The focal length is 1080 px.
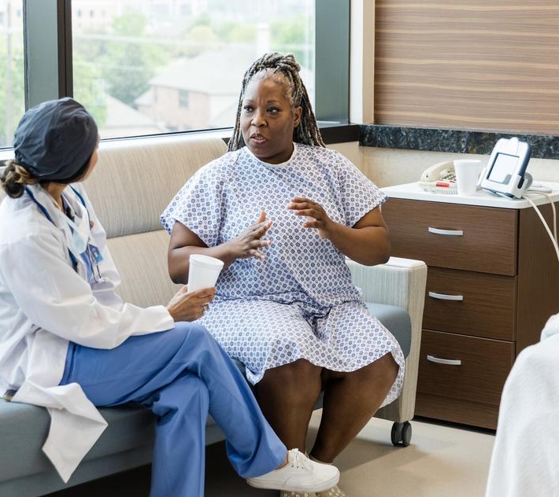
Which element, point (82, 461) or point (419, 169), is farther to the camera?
point (419, 169)

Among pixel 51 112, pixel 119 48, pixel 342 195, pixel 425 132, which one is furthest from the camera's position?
pixel 119 48

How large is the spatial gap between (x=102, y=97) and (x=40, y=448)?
98.8 inches

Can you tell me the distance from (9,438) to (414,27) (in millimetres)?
2570

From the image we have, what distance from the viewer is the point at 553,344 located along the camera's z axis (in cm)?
198

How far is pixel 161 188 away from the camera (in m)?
3.38

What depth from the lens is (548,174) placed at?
3.90 metres

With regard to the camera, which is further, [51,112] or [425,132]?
[425,132]

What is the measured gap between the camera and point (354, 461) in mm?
3235

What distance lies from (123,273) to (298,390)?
2.41 feet

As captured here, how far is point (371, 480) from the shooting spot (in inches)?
121

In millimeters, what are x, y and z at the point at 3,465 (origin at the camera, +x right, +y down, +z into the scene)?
(-586, 461, 2319)

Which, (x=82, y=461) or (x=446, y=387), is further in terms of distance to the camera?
(x=446, y=387)

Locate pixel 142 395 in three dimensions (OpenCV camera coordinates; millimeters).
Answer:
(-317, 342, 2523)

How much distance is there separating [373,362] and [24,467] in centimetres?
100

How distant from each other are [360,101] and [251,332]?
180 cm

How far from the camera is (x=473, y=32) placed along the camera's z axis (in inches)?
161

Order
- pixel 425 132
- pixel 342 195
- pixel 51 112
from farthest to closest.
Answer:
1. pixel 425 132
2. pixel 342 195
3. pixel 51 112

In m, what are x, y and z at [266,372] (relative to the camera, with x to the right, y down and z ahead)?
(-0.03, 0.32, 2.77)

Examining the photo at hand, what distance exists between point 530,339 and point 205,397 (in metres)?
1.41

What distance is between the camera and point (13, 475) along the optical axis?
2.34 m

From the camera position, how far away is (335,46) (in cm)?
441

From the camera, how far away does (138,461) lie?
264cm
